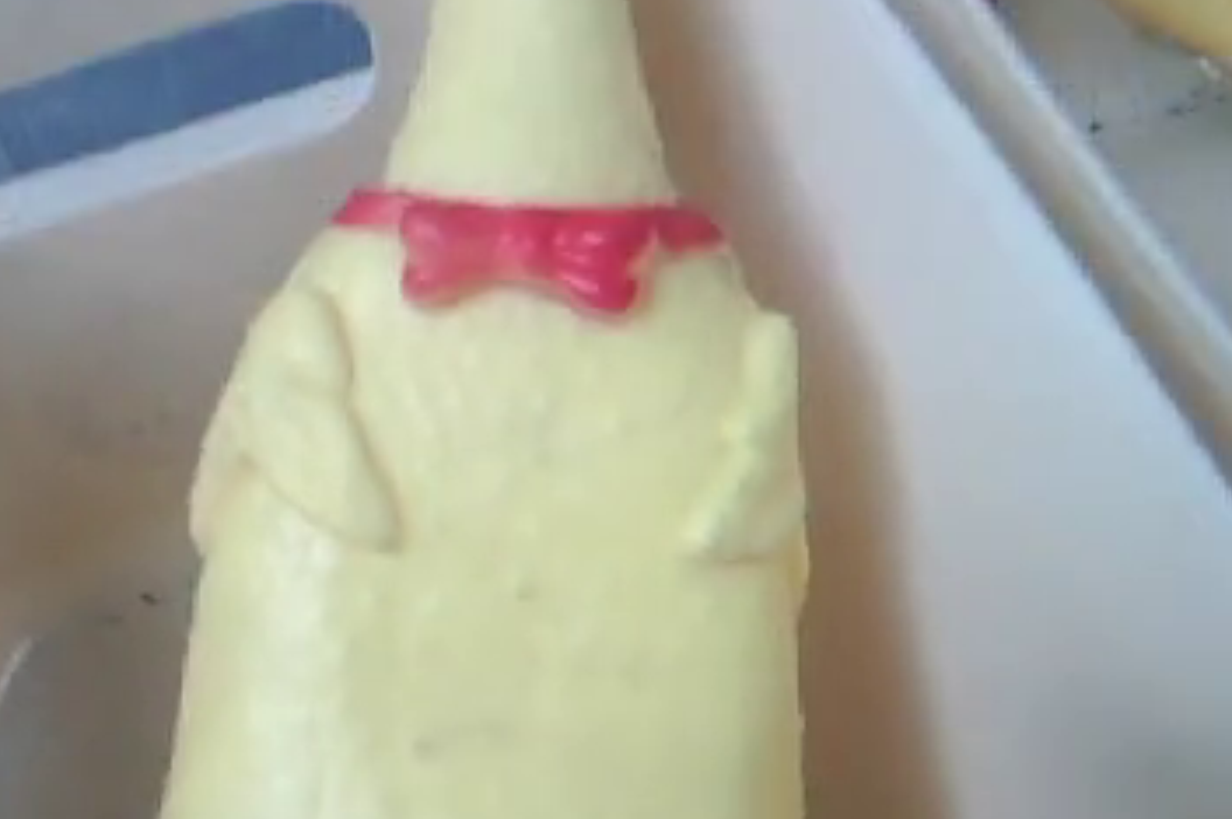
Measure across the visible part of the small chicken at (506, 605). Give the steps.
Real size ≈ 7.8 cm
Edge pixels: (201, 578), (797, 631)
Size in the image = √((797 - 201)² + (631 - 578)²) = 598 px
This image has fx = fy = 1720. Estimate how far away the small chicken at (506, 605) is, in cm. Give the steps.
Distance from the camera = focal length × real size / size in the image = 1720 × 7.8 / 598 = 22.4 cm
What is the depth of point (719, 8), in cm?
23.6
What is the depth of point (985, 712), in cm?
24.3
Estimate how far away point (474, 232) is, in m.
0.209
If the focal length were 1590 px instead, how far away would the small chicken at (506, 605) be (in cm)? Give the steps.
Distance from the camera = focal length × real size / size in the image = 1590 × 7.8 / 598 = 20.7 cm
